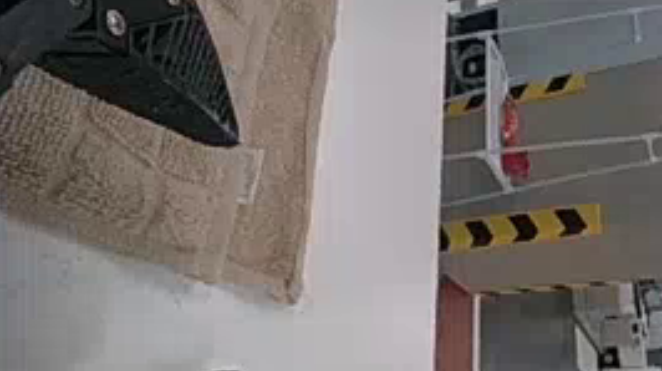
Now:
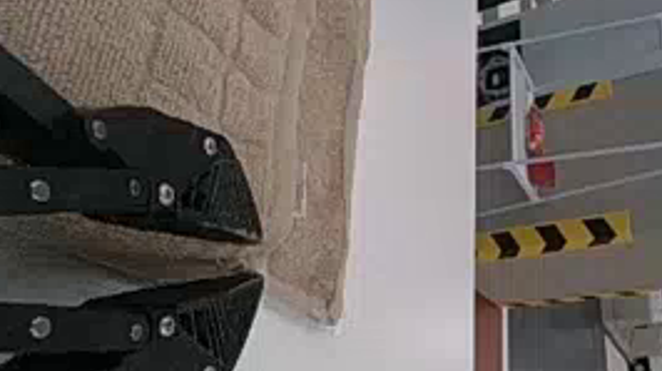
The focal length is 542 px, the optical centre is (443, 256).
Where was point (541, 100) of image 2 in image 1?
[516, 91]
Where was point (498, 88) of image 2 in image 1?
[475, 77]
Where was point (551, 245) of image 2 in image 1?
[523, 234]
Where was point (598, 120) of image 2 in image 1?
[571, 112]
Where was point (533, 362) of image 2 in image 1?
[504, 350]
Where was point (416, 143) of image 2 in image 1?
[381, 130]
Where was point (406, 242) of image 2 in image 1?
[368, 228]
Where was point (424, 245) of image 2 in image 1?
[386, 231]
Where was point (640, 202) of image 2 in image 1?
[611, 195]
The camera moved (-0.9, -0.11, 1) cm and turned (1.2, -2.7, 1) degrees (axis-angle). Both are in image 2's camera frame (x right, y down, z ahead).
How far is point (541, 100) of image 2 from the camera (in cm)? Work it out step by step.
Same point in image 1: (516, 91)
Lens distortion: small
Corrected for the turn = (516, 91) rotated by (-1.2, 2.7, -1) degrees = (539, 101)
Shift in x = 539 - 541 = -2 px, too small to triangulate
Depth ≈ 239.3 cm
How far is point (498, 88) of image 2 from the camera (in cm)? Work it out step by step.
Same point in image 1: (475, 77)
Lens distortion: small
Corrected for the turn = (475, 77) rotated by (-1.2, 2.7, -1) degrees = (497, 88)
Shift in x = 497 - 498 = -1 px, too small to triangulate
Depth ≈ 254.5 cm
